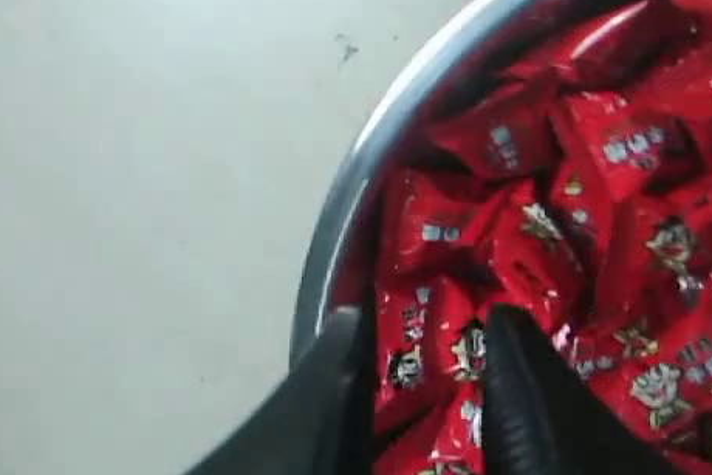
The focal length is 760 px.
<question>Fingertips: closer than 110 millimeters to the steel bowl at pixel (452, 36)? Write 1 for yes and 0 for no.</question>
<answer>1</answer>
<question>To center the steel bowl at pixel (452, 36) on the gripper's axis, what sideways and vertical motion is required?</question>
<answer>6 millimeters right / 38 millimeters up</answer>
